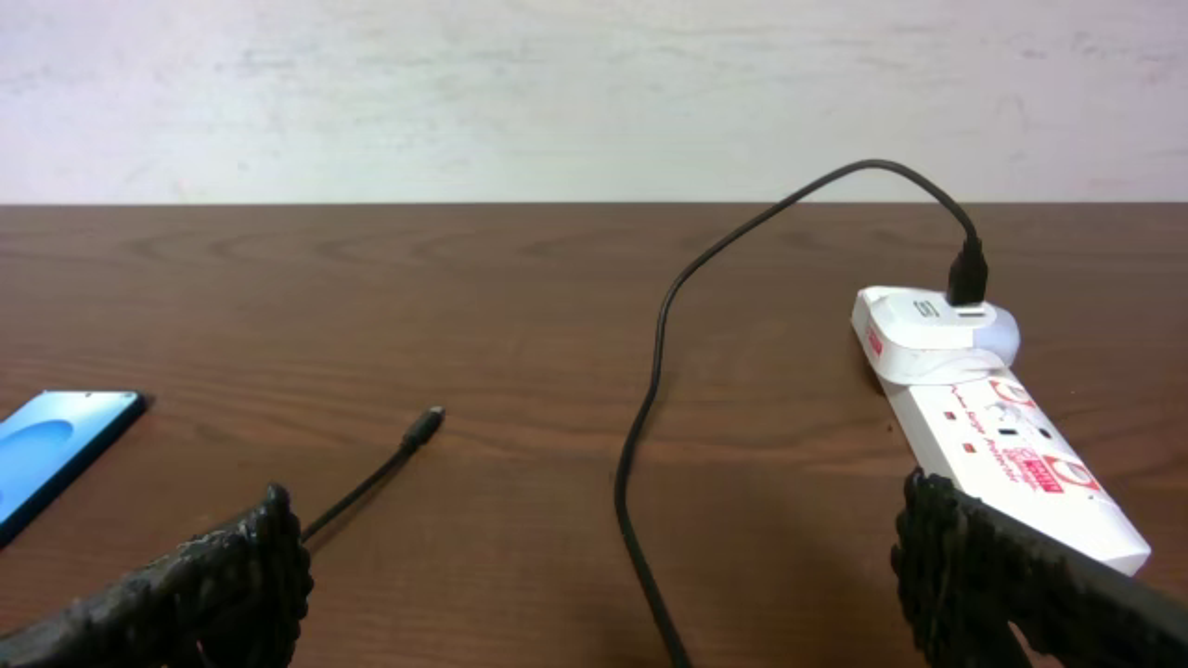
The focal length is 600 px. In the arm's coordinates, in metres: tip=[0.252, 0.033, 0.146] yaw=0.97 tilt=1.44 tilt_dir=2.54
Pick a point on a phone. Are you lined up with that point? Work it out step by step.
Phone: at (64, 427)
Going straight down, the gripper lands: below the picture
Offset right in the picture ≈ -0.315 m
Offset up in the picture ≈ 0.203 m
Picture right, in the arm's axes = (cos(yaw), sin(yaw)) = (cos(0.97), sin(0.97)) = (0.565, 0.825)
Picture up, in the arm's axes = (-sin(yaw), cos(yaw)) = (-0.825, 0.565)
Move = offset right × picture right + offset up × picture up = -0.315 × (0.565, 0.825) + 0.203 × (-0.825, 0.565) = (-0.345, -0.145) m
New position = tip + move = (0.252, 0.033) + (-0.345, -0.145) = (-0.093, -0.112) m
Length of the move = √((-0.345)² + (-0.145)²) = 0.374 m
Lined up (within 0.02 m)? 0.374 ≥ 0.02, so no
